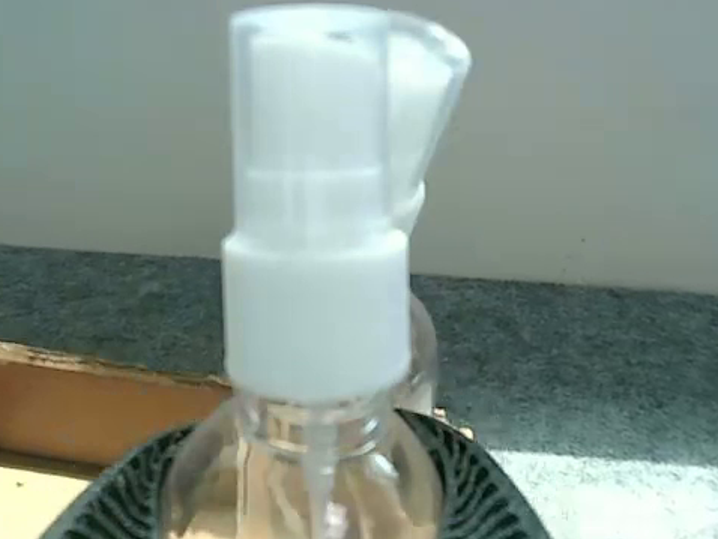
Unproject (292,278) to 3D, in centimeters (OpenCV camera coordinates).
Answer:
(-0.9, 0.1, 8.9)

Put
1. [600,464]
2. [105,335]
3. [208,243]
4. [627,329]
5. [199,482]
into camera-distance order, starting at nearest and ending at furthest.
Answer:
1. [199,482]
2. [600,464]
3. [105,335]
4. [627,329]
5. [208,243]

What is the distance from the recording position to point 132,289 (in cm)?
29.6

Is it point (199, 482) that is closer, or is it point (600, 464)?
point (199, 482)

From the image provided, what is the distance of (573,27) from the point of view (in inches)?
10.50

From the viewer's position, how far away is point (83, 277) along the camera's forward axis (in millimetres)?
303

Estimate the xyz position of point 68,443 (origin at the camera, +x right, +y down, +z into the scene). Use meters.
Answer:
(-0.086, 0.052, 0.196)

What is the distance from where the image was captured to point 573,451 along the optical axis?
22.5 cm

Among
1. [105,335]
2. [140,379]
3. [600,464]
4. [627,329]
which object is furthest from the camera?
[627,329]

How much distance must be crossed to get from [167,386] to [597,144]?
20.2 cm

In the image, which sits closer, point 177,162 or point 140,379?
point 140,379

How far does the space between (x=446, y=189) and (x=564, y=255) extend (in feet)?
0.209

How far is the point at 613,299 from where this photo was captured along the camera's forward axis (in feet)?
1.015

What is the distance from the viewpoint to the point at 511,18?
0.874ft

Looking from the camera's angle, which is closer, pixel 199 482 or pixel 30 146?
pixel 199 482

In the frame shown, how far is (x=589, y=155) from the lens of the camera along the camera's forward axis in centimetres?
29.1

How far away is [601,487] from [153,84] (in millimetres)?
229

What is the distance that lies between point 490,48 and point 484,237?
8.2 cm

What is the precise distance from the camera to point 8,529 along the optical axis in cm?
18.3

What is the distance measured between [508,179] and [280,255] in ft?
0.738

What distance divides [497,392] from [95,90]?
206 mm

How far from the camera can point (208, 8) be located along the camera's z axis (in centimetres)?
26.9

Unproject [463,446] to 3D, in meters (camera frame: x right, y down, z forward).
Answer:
(0.016, 0.027, 0.104)
